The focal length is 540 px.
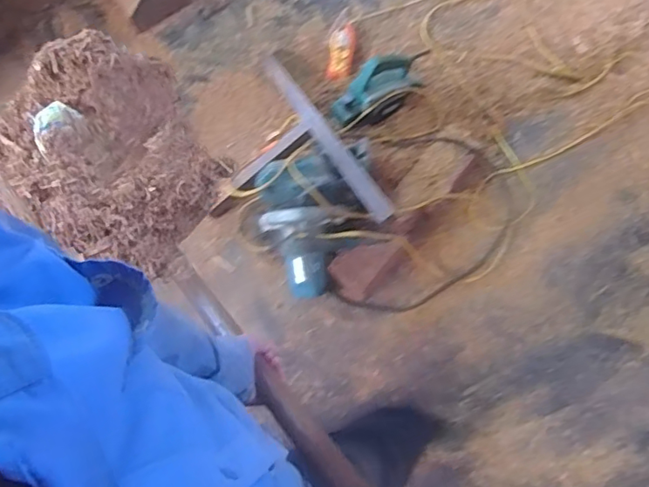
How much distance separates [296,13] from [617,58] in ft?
3.077

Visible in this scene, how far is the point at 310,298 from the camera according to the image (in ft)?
4.283

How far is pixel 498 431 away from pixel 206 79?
126.7cm

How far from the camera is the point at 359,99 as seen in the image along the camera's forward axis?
1.427 meters

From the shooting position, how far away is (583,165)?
1.356 m

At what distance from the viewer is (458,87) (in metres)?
1.481

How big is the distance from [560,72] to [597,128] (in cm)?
19.1

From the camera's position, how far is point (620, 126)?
4.520 ft

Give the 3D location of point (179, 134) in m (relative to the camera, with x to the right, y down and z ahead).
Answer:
(-0.221, -0.166, 0.817)

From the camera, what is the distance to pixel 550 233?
1300 mm

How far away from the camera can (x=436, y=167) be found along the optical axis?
4.309ft

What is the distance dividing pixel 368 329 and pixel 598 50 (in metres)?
0.992

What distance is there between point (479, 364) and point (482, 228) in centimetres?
33.5

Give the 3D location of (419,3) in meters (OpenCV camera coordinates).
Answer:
(0.288, -0.732, 1.633)

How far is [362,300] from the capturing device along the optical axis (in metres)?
1.307

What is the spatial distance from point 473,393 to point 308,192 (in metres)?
0.579

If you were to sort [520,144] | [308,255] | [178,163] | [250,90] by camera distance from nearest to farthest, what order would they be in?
[178,163] → [308,255] → [520,144] → [250,90]

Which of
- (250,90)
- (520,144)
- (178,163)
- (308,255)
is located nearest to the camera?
(178,163)

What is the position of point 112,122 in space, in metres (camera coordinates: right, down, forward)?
(-0.318, -0.181, 0.804)

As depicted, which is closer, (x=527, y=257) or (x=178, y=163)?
(x=178, y=163)

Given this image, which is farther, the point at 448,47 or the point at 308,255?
the point at 448,47

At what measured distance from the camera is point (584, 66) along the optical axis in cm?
144.2

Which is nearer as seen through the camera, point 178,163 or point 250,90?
point 178,163
